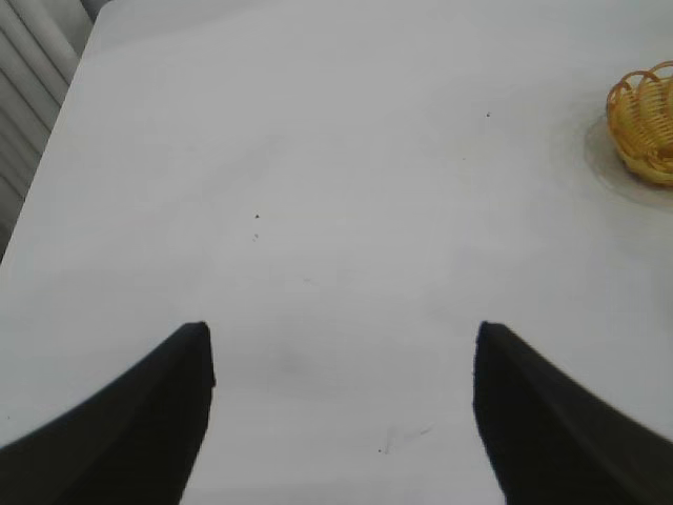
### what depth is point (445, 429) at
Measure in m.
That's 0.334 m.

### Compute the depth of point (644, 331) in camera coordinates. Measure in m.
About 0.361 m.

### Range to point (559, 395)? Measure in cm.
Somewhere near 8.9 cm.

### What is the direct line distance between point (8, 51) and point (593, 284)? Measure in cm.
About 61.8 cm apart.

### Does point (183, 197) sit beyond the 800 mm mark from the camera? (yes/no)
no

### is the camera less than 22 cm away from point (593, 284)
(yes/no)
no

